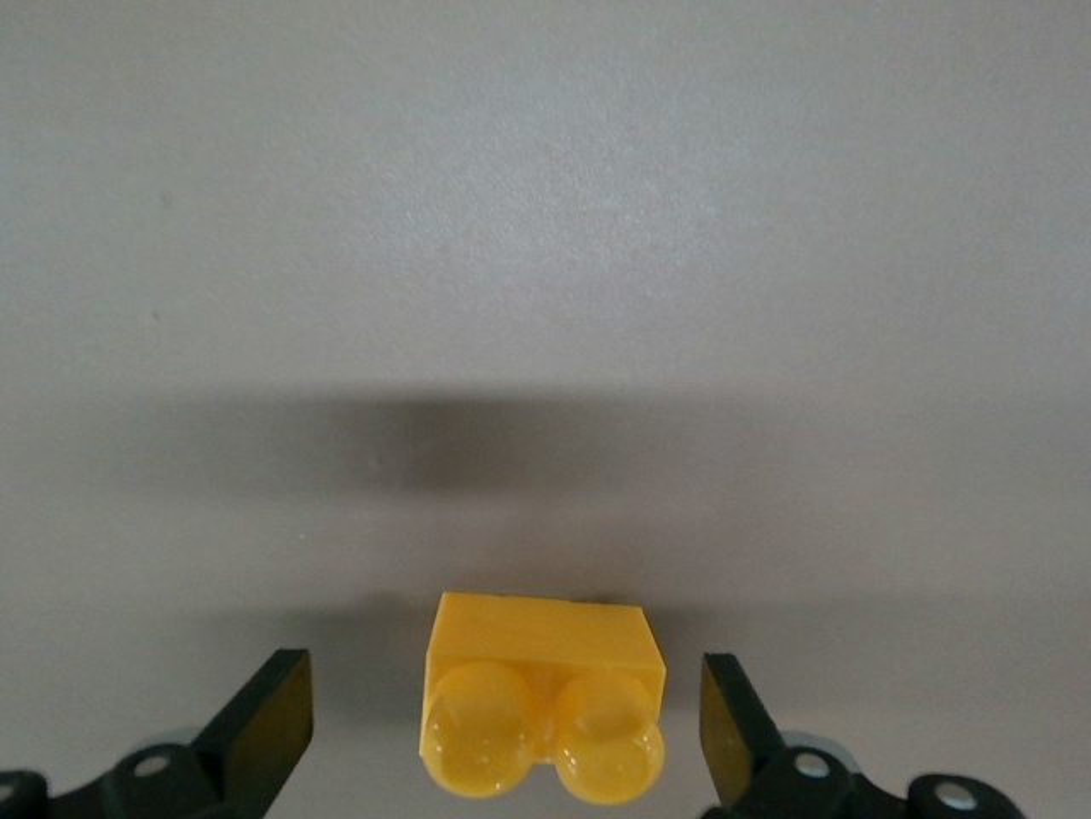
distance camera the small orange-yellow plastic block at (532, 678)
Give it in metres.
0.167
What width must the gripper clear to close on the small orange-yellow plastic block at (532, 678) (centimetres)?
5.9
